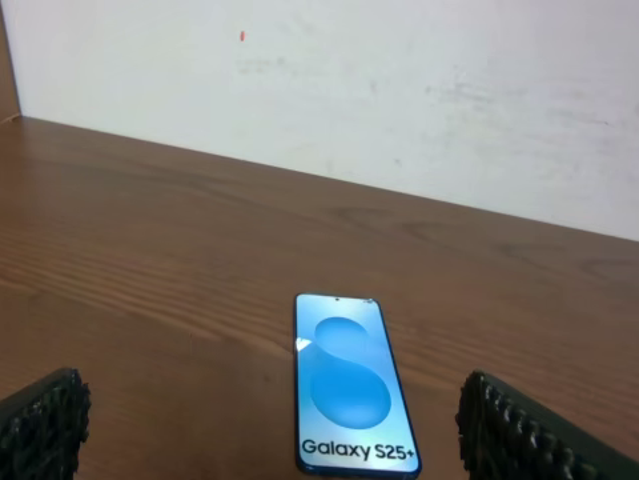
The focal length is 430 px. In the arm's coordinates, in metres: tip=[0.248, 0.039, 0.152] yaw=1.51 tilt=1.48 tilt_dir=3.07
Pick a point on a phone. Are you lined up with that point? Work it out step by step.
Phone: at (356, 440)
Going straight down, the gripper lands: below the picture
Offset right in the picture: about 0.068 m
Offset up in the picture: about 0.096 m
Picture right, in the arm's axes = (cos(yaw), sin(yaw)) = (cos(1.51), sin(1.51)) = (0.061, 0.998)
Picture up, in the arm's axes = (-sin(yaw), cos(yaw)) = (-0.998, 0.061)
Move = offset right * picture right + offset up * picture up = 0.068 * (0.061, 0.998) + 0.096 * (-0.998, 0.061) = (-0.092, 0.074) m
Target = tip + move = (0.248, 0.039) + (-0.092, 0.074) = (0.156, 0.113) m
Distance to move = sqrt((-0.092)^2 + 0.074^2) = 0.118 m
Lined up (within 0.02 m)? 0.118 >= 0.02, so no
